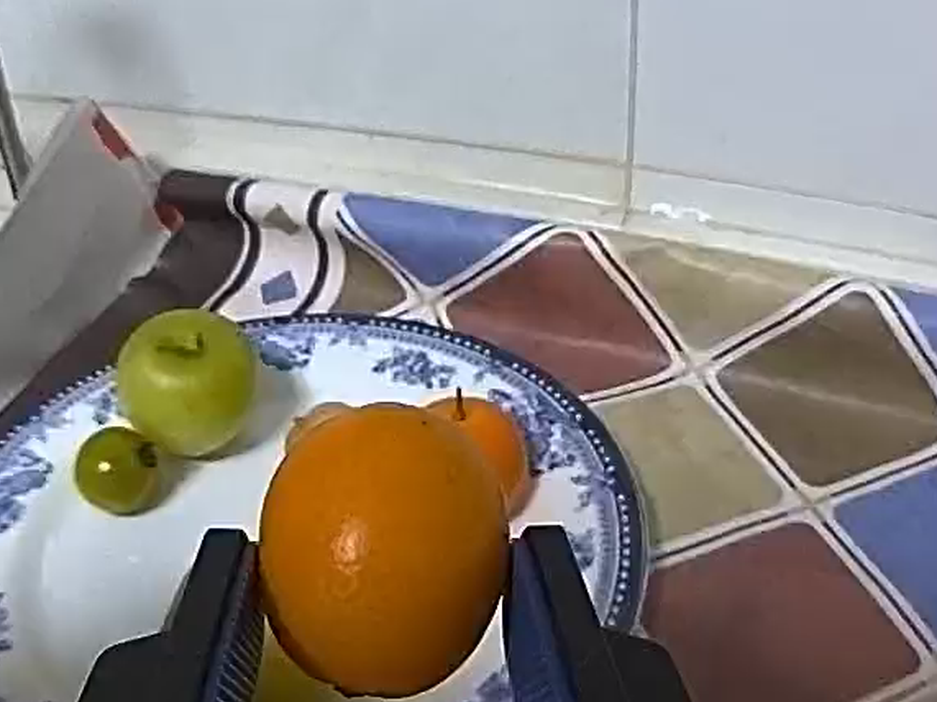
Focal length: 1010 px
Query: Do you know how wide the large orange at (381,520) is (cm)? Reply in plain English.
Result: Edge to edge, the large orange at (381,520) spans 2.9 centimetres.
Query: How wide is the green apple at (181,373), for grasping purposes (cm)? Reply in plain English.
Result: The width of the green apple at (181,373) is 4.6 centimetres.
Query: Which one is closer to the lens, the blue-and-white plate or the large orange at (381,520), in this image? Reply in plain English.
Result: Comparing the blue-and-white plate and the large orange at (381,520), the smaller distance from the camera belongs to the large orange.
